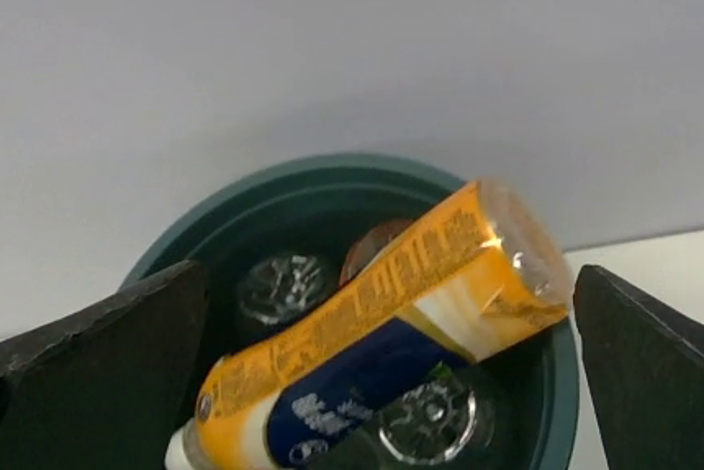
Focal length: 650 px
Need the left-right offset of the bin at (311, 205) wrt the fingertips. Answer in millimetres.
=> 51 mm to the left
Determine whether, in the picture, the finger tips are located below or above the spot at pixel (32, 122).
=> below
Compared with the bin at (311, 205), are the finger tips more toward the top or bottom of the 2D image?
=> bottom
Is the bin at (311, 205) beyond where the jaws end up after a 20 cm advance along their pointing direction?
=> no
